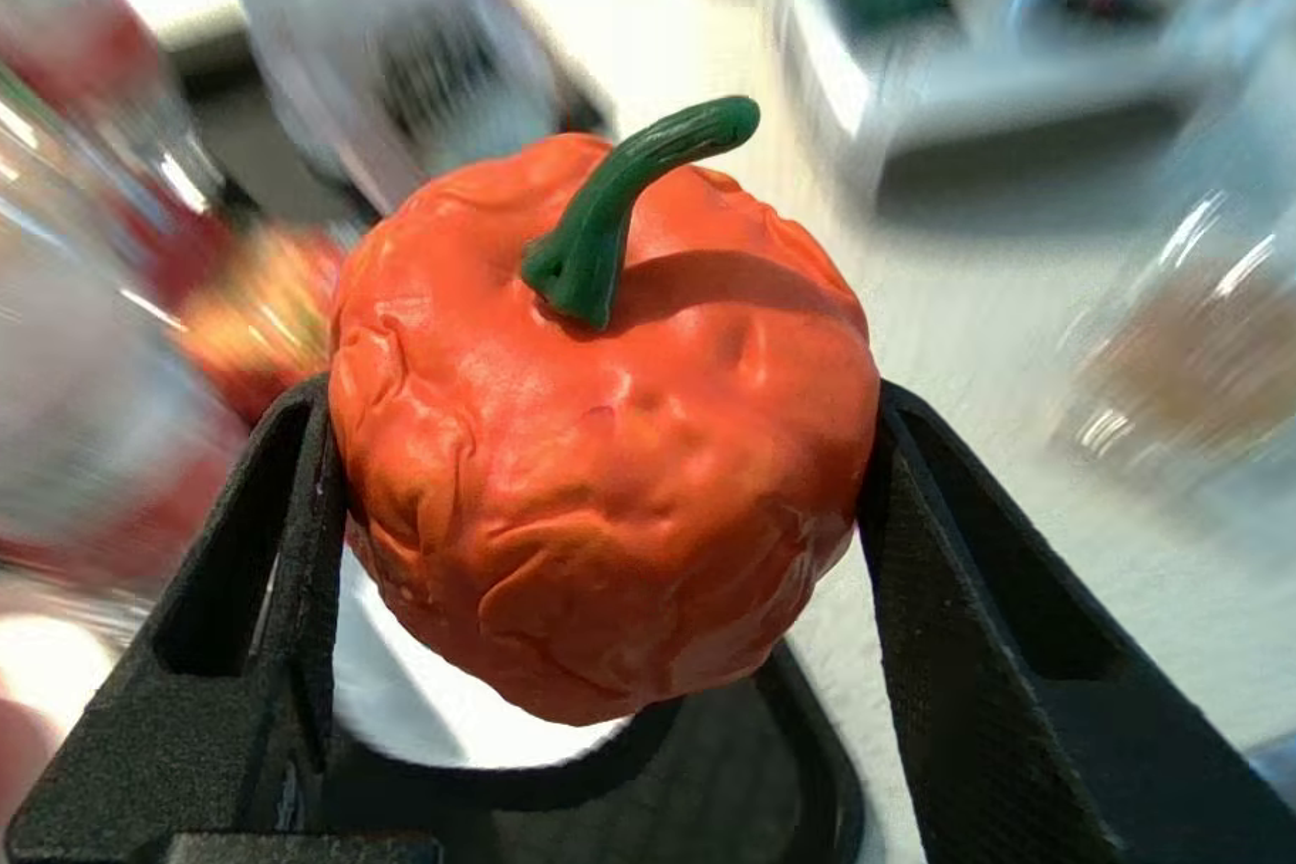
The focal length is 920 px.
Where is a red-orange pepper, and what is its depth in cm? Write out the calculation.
Position in the image: (607, 365)
Edge pixels: (349, 481), (871, 362)
Span in the image = sqrt((871 - 349)**2 + (481 - 362)**2) = 535 px
Actual span ~ 6.0 cm
Depth = focal length * actual span / span in the image = 920 * 6.0 / 535 = 10.3 cm
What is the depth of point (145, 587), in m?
0.233
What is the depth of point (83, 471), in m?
0.200
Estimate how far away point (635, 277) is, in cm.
10.3
